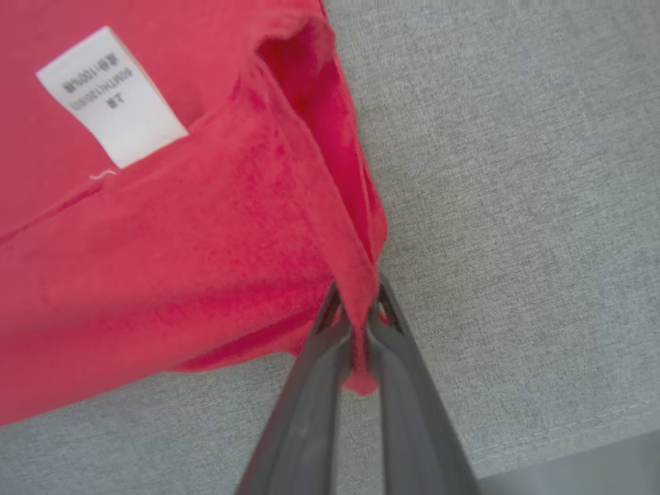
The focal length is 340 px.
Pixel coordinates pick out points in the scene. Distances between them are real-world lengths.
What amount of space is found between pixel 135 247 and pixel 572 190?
0.166m

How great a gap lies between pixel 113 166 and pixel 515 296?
168mm

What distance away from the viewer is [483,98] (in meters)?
0.122

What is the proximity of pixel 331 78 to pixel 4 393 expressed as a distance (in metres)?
0.184

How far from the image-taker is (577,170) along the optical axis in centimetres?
11.2

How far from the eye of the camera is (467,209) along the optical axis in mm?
118

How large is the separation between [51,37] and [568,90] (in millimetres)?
216

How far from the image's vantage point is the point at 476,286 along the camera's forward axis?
11.6 centimetres

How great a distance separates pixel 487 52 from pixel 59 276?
0.188m

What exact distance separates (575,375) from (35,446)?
0.711 ft

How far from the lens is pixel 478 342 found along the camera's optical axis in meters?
0.114

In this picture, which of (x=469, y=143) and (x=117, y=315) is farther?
(x=117, y=315)

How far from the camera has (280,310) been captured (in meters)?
0.130

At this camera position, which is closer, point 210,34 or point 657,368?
point 657,368

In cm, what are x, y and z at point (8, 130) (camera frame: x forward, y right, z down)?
(16.2, -14.0, -5.1)

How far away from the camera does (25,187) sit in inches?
6.19

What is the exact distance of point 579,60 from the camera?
0.385 feet

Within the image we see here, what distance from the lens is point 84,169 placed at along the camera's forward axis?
0.506 feet

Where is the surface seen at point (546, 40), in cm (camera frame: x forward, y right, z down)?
(12.1, 8.1, -7.8)

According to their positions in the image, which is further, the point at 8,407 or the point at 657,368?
the point at 8,407

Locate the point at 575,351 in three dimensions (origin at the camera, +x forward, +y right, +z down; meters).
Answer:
(0.109, 0.089, 0.037)
